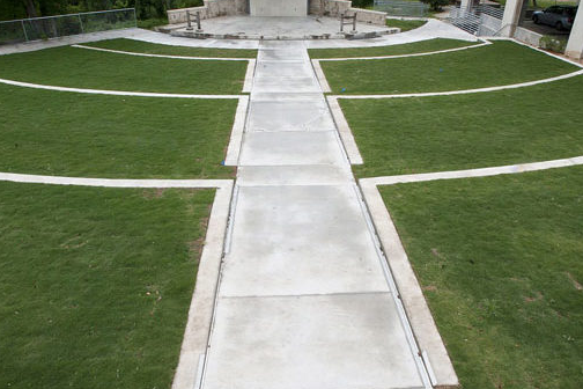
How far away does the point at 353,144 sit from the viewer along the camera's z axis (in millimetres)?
10918

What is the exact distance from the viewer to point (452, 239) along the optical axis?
7379 mm

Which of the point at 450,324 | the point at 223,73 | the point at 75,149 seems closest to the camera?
the point at 450,324

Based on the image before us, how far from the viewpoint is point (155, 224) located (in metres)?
7.79

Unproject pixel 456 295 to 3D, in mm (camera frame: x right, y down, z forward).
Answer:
(2361, 1448, 6199)

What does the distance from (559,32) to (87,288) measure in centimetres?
3034

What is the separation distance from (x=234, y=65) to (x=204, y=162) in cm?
963

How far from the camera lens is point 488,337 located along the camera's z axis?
5543 millimetres

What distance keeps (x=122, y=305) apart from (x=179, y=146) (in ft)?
18.2

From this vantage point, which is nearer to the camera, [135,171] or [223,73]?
[135,171]

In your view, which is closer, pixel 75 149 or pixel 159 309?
pixel 159 309

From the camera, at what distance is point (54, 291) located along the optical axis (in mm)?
6267

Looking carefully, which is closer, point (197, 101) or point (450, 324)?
point (450, 324)

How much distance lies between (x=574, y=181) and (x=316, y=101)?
7582mm

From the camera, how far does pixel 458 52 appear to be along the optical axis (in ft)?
67.6

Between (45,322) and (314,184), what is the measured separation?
5278 mm

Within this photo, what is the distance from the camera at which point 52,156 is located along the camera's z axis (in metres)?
10.3

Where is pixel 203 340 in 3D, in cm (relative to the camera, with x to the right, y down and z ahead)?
(-111, 184, 548)

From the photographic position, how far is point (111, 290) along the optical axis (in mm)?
6290

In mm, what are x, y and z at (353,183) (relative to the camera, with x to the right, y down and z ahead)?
(1303, -233, 9093)

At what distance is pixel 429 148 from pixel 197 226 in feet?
20.1

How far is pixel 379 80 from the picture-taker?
16.3 metres

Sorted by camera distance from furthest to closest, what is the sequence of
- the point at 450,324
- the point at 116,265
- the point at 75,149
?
the point at 75,149, the point at 116,265, the point at 450,324
